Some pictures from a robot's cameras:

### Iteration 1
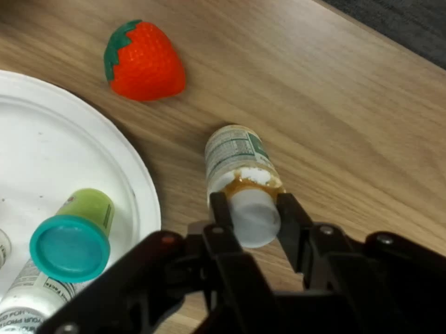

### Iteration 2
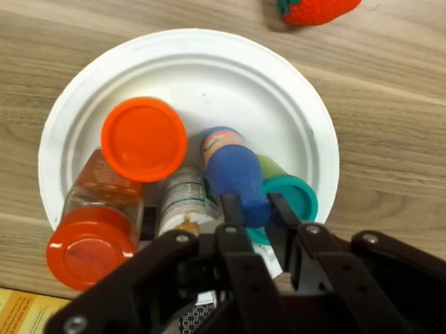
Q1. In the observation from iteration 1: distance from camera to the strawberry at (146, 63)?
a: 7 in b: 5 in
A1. a

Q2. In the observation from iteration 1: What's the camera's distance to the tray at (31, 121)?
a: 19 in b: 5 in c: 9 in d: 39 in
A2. c

